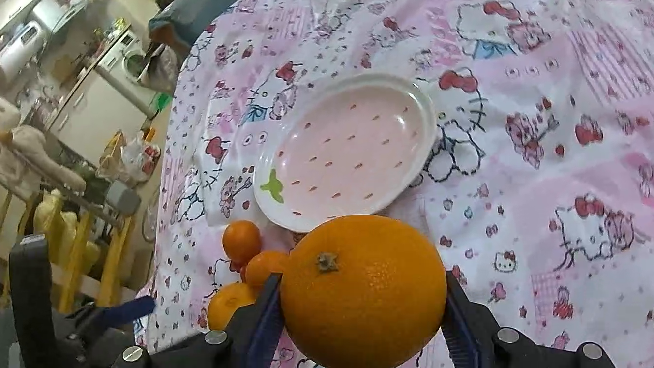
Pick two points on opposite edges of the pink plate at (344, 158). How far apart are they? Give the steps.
Real span ≈ 19.2 cm
Edge pixels: (268, 218), (422, 93)
Span in pixels = √((422 - 268)² + (218 - 93)²) = 198 px
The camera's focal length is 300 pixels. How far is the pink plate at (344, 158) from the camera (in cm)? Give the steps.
Depth = focal length × real span / span in pixels = 300 × 19.2 / 198 = 29.1 cm
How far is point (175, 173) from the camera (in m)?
0.464
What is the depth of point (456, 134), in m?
0.256
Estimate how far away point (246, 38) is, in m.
0.512
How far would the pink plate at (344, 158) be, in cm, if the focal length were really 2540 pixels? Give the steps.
Depth = focal length × real span / span in pixels = 2540 × 19.2 / 198 = 246.3 cm
